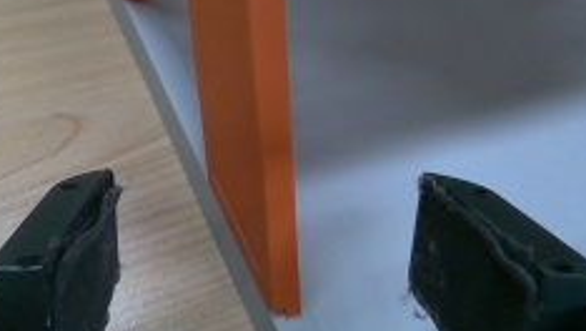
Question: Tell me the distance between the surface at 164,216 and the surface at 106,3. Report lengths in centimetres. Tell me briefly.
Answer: The distance of the surface at 164,216 from the surface at 106,3 is about 8.6 cm.

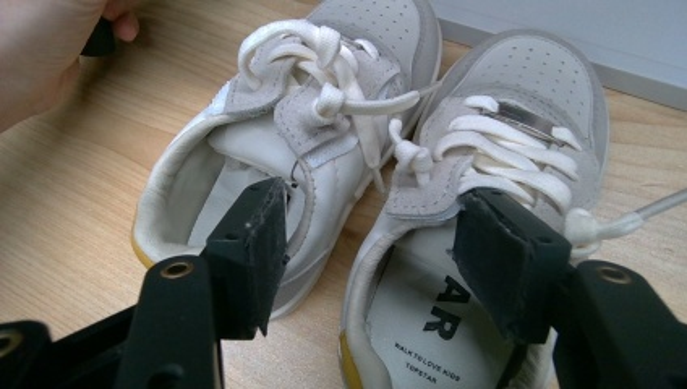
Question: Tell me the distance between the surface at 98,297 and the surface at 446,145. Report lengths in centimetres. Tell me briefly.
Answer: The distance of the surface at 98,297 from the surface at 446,145 is about 17.1 cm.

